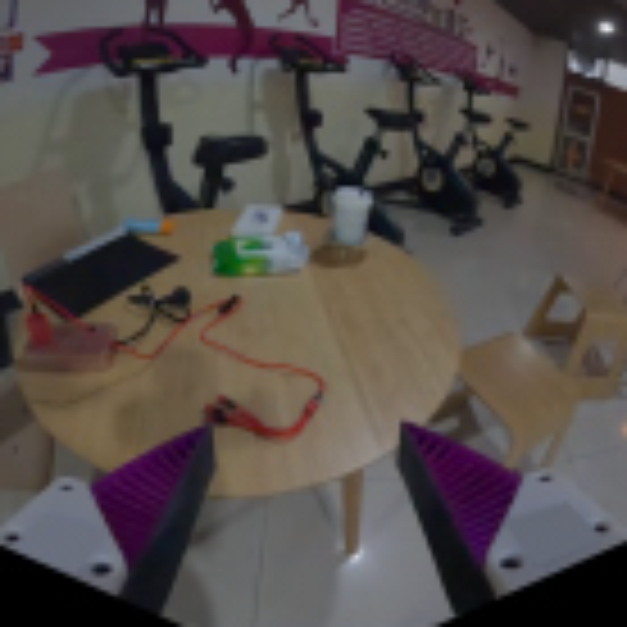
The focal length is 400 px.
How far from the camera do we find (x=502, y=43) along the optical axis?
438.6 centimetres

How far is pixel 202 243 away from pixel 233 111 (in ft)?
5.984

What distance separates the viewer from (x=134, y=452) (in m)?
0.458

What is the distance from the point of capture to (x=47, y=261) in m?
1.416

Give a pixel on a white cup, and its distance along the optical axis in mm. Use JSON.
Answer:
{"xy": [347, 220], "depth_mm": 889}

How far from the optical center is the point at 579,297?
157.3 cm

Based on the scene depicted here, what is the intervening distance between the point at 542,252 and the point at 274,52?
109.95 inches

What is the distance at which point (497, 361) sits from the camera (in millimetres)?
1208

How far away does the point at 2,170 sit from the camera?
1494mm

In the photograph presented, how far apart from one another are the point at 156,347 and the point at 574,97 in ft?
26.414

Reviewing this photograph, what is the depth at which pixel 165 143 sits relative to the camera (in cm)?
167.8

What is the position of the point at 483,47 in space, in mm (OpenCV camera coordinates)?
(2335, -3521, 4098)

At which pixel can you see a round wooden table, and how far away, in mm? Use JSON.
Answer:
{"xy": [311, 343], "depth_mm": 676}

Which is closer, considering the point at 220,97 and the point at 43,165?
the point at 43,165

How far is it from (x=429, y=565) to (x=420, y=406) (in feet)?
2.749

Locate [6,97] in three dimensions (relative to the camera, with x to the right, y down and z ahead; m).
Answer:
(-1.563, -1.047, 1.304)

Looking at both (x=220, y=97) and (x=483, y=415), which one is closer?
(x=483, y=415)

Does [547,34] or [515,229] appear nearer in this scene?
[515,229]

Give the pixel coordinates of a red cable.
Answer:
[170, 338]

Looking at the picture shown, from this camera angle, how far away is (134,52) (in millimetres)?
1415
